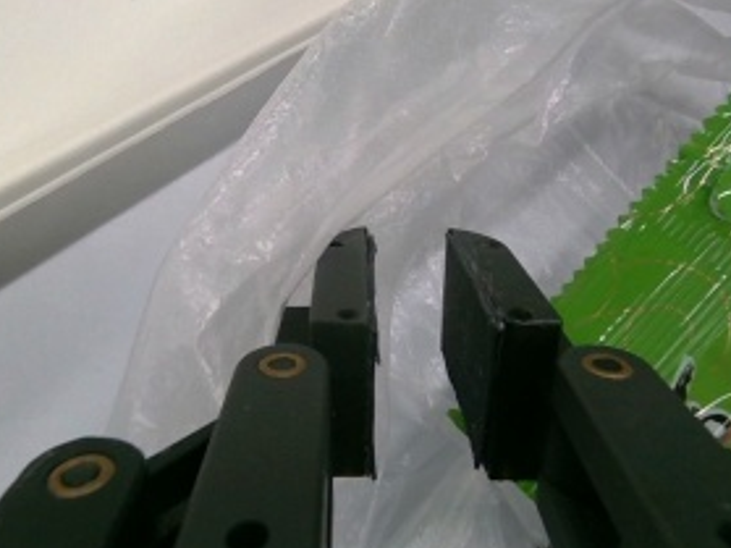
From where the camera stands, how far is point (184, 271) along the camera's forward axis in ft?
0.467

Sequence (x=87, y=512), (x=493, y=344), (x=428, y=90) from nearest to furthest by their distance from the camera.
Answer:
1. (x=87, y=512)
2. (x=493, y=344)
3. (x=428, y=90)

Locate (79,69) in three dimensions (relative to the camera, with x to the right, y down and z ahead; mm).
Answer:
(-76, -54, 148)

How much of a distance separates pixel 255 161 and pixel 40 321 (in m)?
0.069

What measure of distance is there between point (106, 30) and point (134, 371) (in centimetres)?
9.6

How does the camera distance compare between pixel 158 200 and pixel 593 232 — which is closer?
pixel 158 200

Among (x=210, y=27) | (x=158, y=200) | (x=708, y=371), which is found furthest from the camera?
(x=210, y=27)

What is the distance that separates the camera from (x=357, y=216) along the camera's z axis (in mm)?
169

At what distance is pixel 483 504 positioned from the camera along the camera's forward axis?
0.490ft

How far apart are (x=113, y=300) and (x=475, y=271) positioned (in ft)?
0.292

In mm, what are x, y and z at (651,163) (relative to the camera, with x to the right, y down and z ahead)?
(114, -44, 229)

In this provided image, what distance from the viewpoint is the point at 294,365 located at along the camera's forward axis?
73 millimetres

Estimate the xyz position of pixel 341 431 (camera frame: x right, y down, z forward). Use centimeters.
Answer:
(-0.3, 2.2, 8.0)

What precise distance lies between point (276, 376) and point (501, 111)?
165 mm

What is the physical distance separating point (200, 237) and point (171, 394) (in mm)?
41

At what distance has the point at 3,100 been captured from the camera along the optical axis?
13.7 cm

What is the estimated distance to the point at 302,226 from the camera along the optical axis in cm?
15.9

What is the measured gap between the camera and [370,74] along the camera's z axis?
0.612 ft

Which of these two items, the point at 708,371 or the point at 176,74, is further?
the point at 176,74

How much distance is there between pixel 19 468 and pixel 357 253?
8.5 centimetres

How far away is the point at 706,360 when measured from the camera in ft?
0.399

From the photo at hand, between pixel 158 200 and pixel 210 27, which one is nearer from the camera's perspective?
pixel 158 200

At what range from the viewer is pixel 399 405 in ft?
0.505
